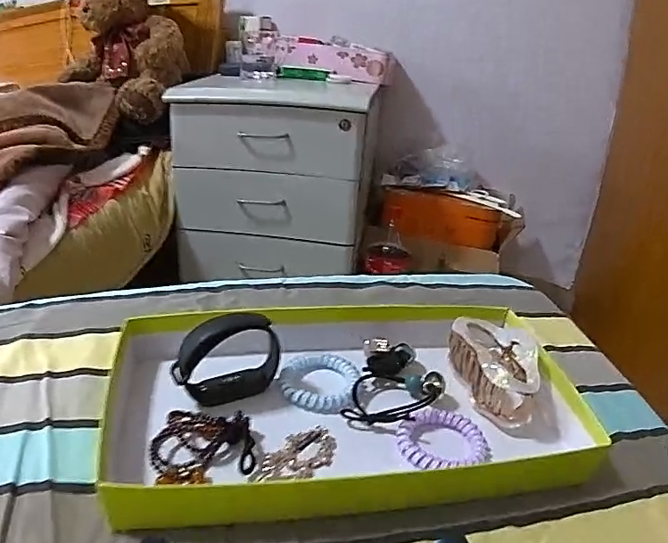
the spot at (402, 36) to the striped tablecloth at (22, 453) dist (m) = 1.37
nearest pick (the striped tablecloth at (22, 453), the spot at (448, 201)) = striped tablecloth at (22, 453)
the spot at (99, 348) camera depth (m) = 0.37
the spot at (406, 260) depth (m) = 1.25
sensor-to-spot at (402, 36) distance (m) = 1.37
the spot at (517, 1) to the spot at (99, 348) straight line (m) = 1.38
